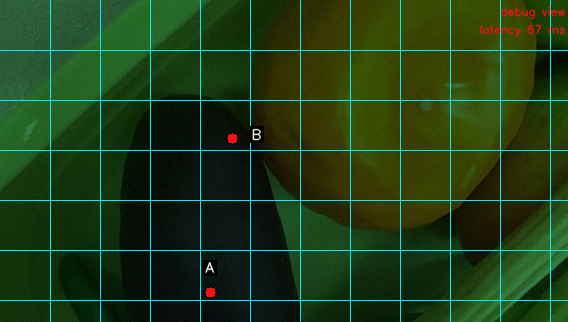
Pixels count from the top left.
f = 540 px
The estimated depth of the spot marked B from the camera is 136 mm.
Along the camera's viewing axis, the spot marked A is 115 mm out.
